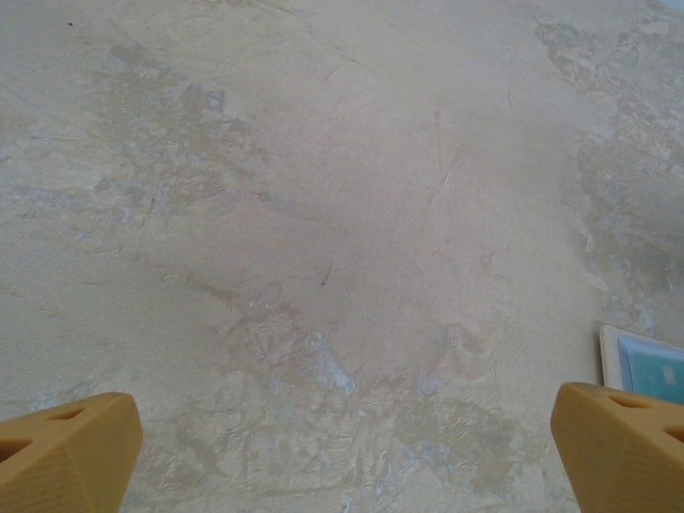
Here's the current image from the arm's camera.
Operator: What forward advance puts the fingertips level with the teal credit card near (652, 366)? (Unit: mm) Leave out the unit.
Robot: 133
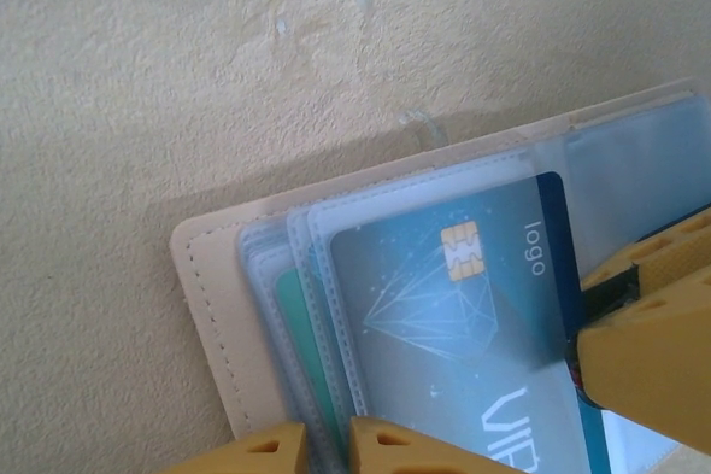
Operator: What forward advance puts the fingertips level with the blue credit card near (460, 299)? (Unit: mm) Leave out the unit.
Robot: 15
